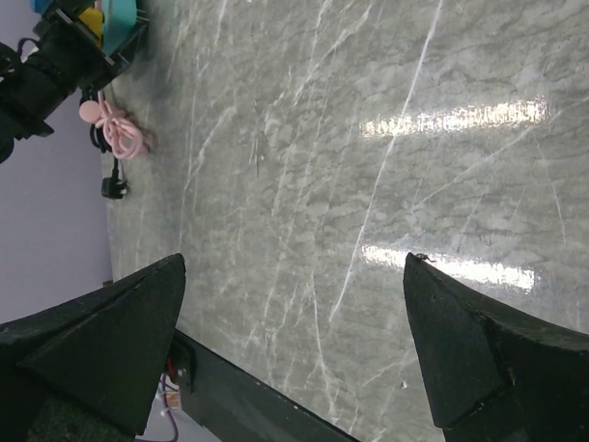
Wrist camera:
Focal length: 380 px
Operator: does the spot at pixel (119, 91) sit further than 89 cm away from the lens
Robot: No
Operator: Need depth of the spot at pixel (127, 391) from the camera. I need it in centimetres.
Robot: 10.5
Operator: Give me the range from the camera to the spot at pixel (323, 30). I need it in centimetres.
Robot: 31.2
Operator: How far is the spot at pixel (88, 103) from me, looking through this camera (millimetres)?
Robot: 643
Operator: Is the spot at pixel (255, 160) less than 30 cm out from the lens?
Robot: No
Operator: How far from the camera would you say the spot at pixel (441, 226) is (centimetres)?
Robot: 25.8
